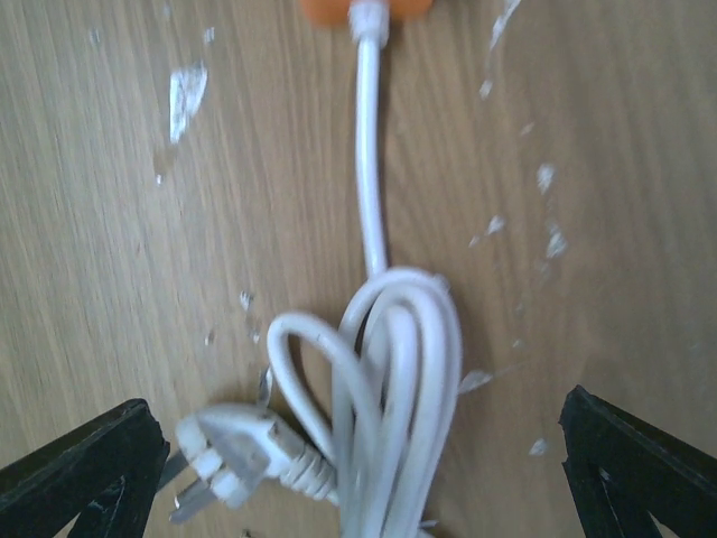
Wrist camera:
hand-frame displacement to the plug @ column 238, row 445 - left 41 mm / down 44 mm / forward 33 mm
